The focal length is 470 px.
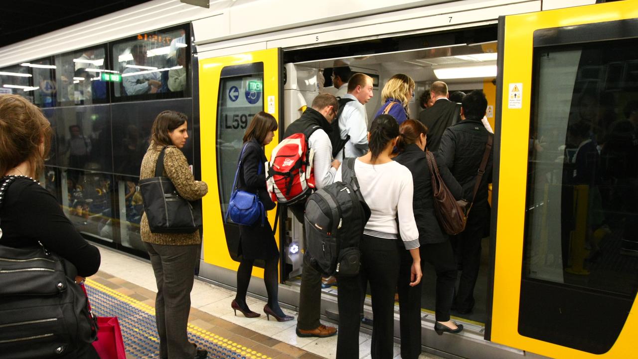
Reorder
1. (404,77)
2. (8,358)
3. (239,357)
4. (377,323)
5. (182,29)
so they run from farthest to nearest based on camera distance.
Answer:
(182,29) → (404,77) → (239,357) → (377,323) → (8,358)

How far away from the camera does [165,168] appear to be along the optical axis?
2.98m

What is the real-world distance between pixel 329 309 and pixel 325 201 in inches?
71.3

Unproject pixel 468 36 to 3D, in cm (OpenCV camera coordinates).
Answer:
(107, -102, 335)

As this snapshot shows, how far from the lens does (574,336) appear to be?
2.76 meters

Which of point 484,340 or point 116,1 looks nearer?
point 484,340

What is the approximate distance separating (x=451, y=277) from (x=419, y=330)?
0.45 meters

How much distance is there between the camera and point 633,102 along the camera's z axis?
2502mm

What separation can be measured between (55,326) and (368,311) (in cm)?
272

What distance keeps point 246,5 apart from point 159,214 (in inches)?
93.6

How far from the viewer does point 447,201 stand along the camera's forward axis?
3.10 meters

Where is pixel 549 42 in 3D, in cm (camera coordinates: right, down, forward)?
(134, -80, 273)

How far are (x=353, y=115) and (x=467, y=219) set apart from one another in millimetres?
1287

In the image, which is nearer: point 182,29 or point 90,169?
point 182,29

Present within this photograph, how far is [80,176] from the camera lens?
23.5 ft

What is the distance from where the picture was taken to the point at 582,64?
269 cm

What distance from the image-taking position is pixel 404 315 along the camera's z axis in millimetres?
3076

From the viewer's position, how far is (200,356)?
133 inches

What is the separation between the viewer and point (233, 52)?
4617mm

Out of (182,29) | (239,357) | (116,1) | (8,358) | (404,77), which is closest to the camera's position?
(8,358)

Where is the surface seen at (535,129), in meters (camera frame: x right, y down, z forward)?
(1.30, -0.30, 2.82)

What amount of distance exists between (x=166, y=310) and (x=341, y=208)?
59.4 inches
